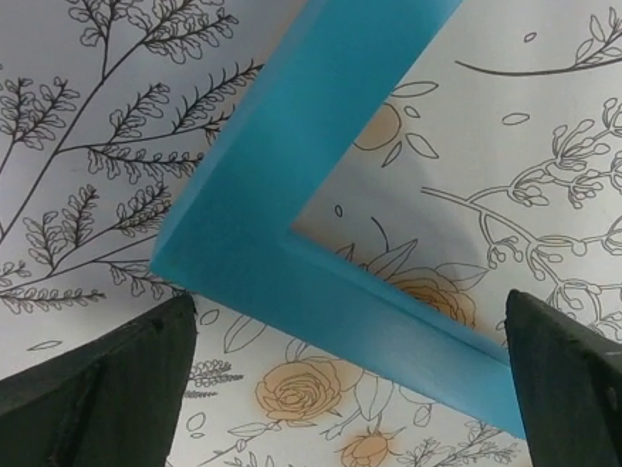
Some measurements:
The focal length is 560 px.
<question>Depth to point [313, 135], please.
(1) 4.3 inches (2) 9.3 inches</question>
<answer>(1)</answer>
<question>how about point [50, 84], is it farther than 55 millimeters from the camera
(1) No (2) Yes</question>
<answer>(2)</answer>
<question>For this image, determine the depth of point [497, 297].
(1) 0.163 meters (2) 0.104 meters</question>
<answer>(1)</answer>
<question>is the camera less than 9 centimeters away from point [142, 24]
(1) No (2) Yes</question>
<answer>(1)</answer>
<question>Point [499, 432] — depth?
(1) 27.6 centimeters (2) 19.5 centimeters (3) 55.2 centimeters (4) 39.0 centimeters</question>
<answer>(2)</answer>
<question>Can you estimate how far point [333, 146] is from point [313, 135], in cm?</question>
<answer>0.5 centimeters</answer>
